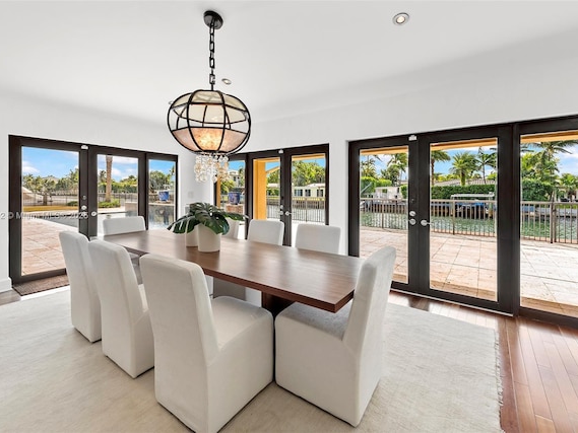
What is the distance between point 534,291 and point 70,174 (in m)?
6.34

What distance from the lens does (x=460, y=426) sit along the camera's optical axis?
160cm

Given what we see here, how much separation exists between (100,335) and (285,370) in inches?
65.4

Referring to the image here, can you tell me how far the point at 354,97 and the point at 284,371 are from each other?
3.27m

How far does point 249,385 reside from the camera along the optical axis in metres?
1.71

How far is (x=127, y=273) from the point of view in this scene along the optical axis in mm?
1800

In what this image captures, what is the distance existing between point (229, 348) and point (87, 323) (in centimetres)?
159

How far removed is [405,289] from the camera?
375 cm

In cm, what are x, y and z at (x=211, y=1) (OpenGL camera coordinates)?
(-51, 142, -187)

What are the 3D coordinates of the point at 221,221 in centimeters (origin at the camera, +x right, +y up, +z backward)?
(-60, -5, -255)

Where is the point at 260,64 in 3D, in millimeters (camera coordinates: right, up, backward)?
(-276, 1473, -2753)

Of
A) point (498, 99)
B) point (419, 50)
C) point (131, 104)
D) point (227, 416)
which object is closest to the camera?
point (227, 416)

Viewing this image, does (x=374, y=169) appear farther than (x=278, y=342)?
Yes

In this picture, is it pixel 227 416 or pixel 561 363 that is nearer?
pixel 227 416

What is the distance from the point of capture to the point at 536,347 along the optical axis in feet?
8.09

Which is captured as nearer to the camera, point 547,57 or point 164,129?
point 547,57

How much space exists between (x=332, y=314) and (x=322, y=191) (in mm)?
2865

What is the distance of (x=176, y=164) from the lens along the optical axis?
5.76m

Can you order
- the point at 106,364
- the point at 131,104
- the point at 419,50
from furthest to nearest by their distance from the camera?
the point at 131,104 > the point at 419,50 > the point at 106,364

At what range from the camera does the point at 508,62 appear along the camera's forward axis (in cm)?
270

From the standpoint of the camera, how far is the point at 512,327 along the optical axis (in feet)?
9.31

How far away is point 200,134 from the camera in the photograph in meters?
2.09

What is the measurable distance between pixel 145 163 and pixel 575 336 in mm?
6223
